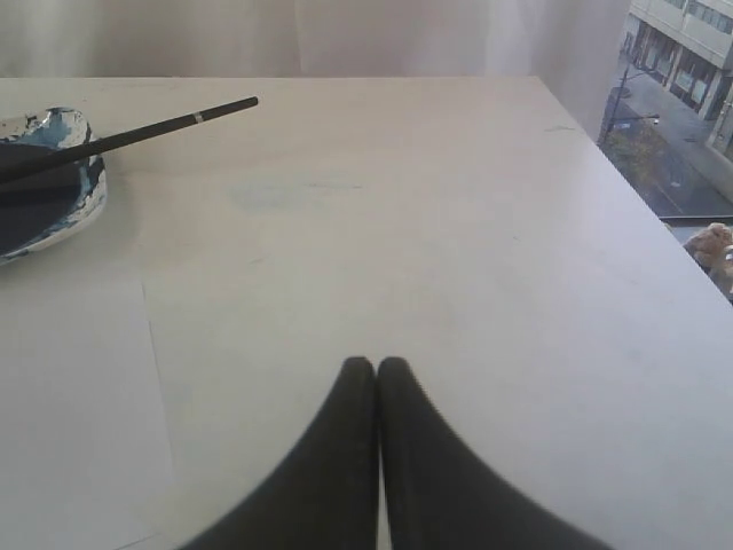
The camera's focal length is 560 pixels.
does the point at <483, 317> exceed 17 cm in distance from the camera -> yes
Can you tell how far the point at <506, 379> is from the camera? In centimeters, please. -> 31.2 cm
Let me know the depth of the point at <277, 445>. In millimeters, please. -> 278 mm
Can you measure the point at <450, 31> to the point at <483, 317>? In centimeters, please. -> 51.1 cm
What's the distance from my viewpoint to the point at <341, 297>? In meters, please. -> 0.366 m
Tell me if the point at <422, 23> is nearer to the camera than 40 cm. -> no
